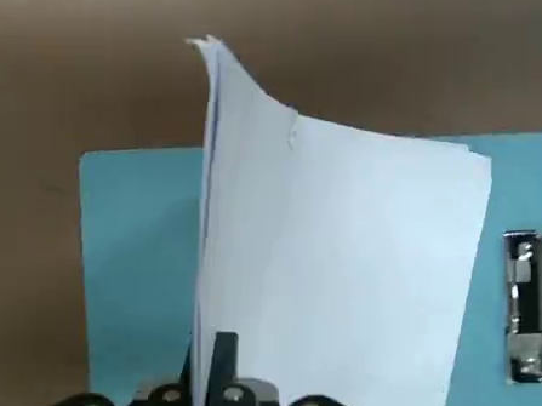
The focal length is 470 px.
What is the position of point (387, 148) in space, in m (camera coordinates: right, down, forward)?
(0.071, -0.033, 0.293)

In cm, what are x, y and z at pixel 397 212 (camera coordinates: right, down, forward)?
(7.6, 0.6, 28.9)

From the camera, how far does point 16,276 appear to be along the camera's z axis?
320 mm

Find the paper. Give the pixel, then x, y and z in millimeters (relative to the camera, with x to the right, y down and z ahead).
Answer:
(337, 285), at (40, 49, 284)

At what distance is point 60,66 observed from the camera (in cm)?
31.4

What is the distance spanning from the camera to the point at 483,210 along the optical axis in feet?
1.001

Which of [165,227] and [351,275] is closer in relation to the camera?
[351,275]

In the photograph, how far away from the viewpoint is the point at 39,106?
31.6cm

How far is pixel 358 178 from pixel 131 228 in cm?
15.4

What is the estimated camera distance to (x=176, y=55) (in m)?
0.311

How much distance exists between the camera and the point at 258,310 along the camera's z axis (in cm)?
22.2

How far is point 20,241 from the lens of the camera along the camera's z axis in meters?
0.319

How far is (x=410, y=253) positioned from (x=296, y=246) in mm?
76

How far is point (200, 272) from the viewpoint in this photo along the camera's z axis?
0.452ft

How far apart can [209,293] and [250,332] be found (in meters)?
0.079

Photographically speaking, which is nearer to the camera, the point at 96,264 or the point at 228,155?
the point at 228,155

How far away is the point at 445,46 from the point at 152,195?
0.701 feet

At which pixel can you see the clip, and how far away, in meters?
(530, 309), 0.305 meters

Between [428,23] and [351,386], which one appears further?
[428,23]
